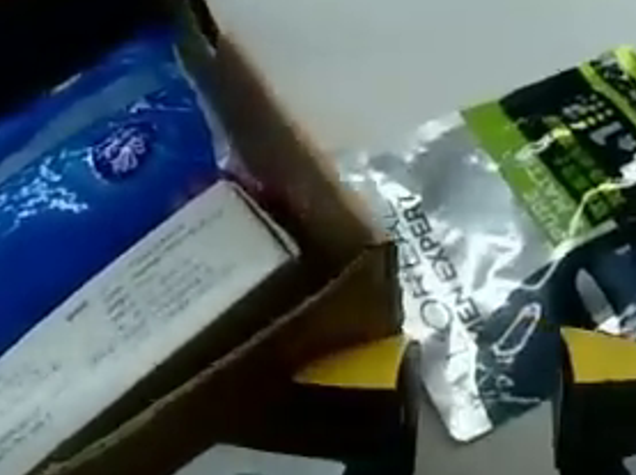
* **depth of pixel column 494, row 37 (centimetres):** 21.1
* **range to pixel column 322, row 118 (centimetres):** 19.9
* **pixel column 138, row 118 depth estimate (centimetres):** 13.1
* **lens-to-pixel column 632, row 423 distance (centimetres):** 6.8
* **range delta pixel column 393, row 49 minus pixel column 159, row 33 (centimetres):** 6.0
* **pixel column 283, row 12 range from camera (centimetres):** 23.2
